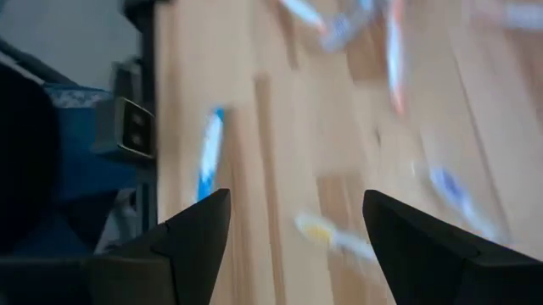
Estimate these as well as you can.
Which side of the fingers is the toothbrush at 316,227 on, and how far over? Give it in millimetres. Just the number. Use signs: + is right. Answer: +25
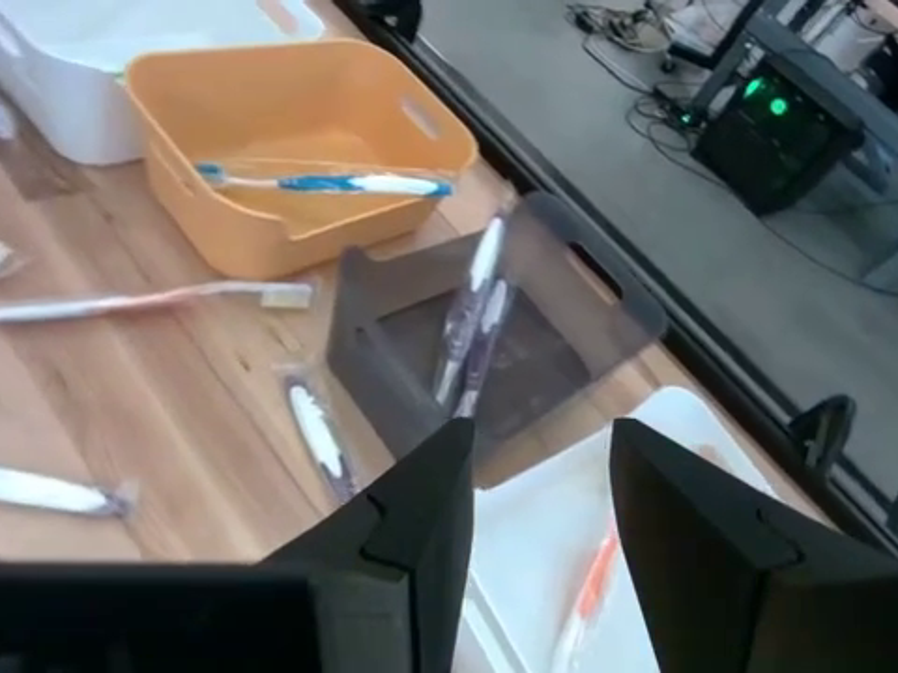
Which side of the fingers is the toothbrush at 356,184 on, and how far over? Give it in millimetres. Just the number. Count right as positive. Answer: -102
